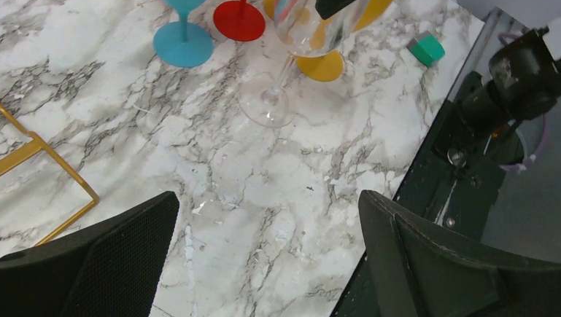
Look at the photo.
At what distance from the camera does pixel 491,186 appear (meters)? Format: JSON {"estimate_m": 0.44}
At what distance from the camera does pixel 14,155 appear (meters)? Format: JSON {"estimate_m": 0.26}
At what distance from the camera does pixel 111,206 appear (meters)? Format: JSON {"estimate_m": 0.31}
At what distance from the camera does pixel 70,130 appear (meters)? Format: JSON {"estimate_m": 0.33}
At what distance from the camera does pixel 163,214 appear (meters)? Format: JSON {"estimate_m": 0.13}
